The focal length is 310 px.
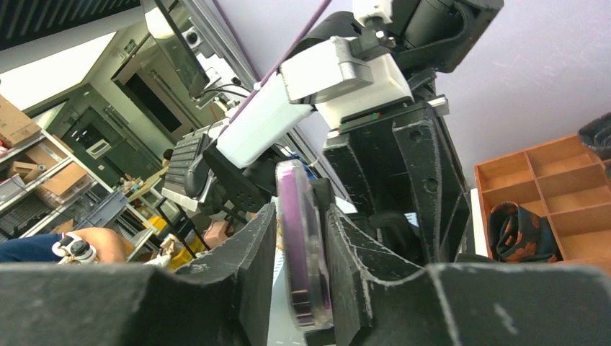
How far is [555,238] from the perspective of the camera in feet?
1.381

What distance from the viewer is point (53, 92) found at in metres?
4.223

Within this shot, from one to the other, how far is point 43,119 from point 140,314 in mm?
5507

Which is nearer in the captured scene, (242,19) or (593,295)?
(593,295)

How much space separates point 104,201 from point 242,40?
3.145 meters

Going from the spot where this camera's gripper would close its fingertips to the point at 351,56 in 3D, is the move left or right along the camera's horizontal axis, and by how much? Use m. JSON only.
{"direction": "right", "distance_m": 0.026}

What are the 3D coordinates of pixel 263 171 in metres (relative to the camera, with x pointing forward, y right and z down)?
(0.464, -0.060, -0.003)

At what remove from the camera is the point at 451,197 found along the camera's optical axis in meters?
0.216

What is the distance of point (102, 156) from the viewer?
483.2cm

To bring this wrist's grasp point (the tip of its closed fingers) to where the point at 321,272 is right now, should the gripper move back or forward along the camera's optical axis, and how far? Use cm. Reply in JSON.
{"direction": "back", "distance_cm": 2.3}

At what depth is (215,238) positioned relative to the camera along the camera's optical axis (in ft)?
10.045

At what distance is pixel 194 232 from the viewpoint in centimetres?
297.4

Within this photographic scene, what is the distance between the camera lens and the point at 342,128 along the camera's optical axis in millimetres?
210

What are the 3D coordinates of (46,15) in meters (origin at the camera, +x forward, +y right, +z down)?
(3.371, -2.807, -1.729)

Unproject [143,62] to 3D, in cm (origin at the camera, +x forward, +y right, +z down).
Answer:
(502.4, -261.4, -181.5)

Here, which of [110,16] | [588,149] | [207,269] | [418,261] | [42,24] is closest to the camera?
[207,269]

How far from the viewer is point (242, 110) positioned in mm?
383

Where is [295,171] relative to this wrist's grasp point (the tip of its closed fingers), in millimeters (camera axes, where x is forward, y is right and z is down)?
(-12, -2, -18)

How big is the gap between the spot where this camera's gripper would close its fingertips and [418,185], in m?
0.085

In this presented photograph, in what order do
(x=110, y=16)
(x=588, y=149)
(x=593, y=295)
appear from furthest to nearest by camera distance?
(x=110, y=16)
(x=588, y=149)
(x=593, y=295)

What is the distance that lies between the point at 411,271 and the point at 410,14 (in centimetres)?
21.3

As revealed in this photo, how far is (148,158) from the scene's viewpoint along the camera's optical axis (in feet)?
16.996

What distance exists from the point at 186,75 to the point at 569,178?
29.34 inches

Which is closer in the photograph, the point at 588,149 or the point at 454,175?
the point at 454,175

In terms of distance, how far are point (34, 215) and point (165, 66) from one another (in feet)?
10.247

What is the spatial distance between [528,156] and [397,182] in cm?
49.5
